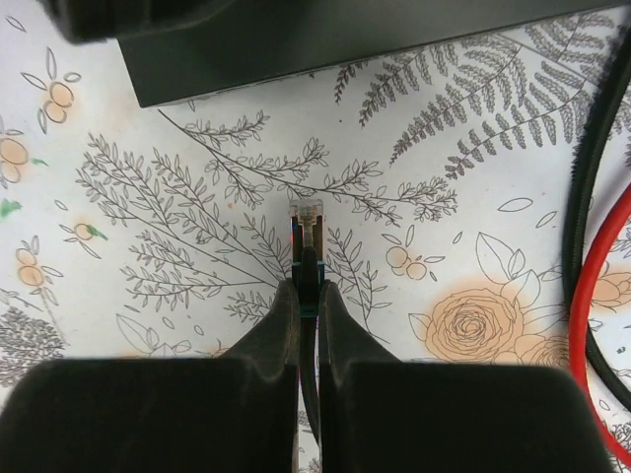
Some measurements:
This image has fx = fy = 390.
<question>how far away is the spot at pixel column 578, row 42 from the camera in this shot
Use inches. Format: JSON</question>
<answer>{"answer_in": 5.0}</answer>
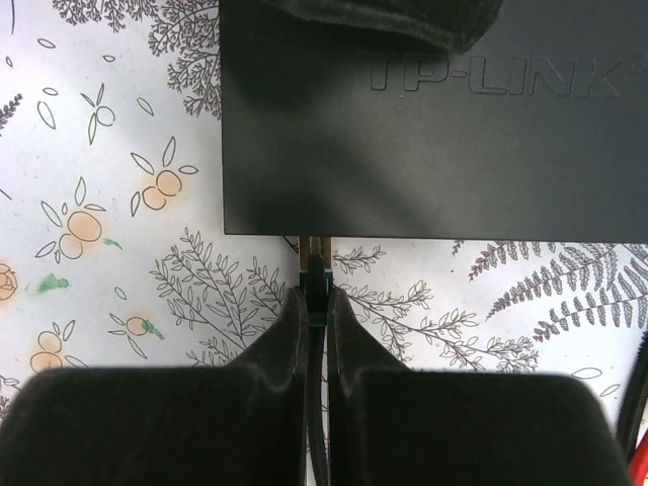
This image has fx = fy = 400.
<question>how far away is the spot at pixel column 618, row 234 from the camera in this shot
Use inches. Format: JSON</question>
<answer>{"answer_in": 4.7}</answer>
